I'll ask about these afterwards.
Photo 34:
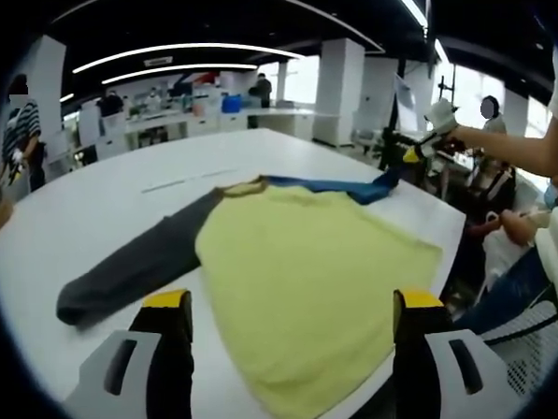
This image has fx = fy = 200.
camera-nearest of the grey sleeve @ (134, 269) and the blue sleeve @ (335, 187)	The grey sleeve.
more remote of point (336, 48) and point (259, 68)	Point (259, 68).
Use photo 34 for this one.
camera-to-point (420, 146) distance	14 inches.
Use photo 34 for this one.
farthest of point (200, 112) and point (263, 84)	Point (263, 84).
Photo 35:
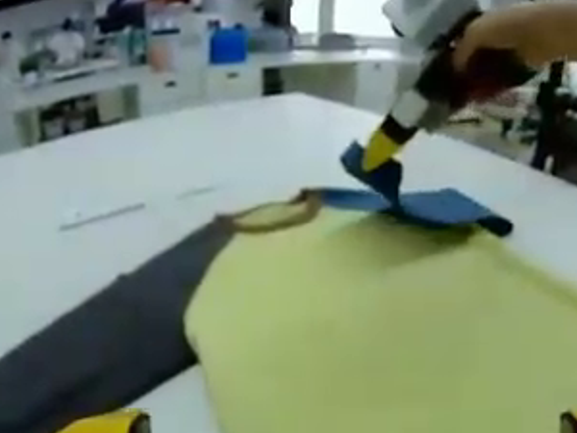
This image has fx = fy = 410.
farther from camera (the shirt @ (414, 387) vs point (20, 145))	Point (20, 145).
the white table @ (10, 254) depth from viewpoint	17 inches.
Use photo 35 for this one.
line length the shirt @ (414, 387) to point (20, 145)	98 inches.
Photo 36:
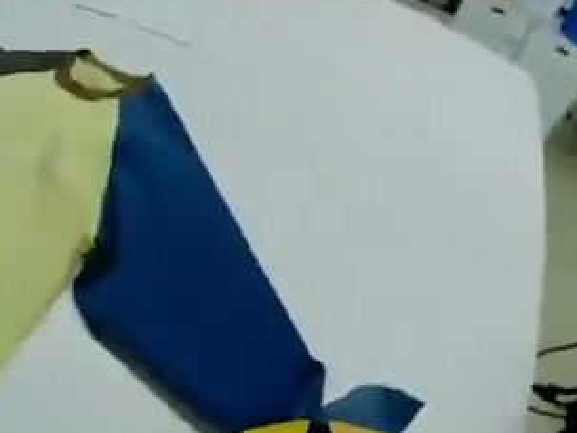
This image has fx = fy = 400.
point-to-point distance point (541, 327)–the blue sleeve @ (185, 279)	60 inches.
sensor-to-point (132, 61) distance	17 inches.
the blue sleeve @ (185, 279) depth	10 inches.
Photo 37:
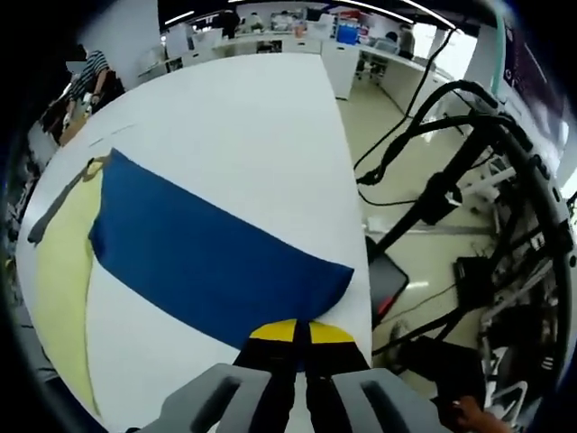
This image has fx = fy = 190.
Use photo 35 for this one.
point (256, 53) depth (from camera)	130 inches.
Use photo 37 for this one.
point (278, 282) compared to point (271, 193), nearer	Point (278, 282).
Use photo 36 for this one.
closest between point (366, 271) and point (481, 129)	Point (366, 271).
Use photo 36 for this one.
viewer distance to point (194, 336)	9 inches.
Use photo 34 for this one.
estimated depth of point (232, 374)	5 inches.
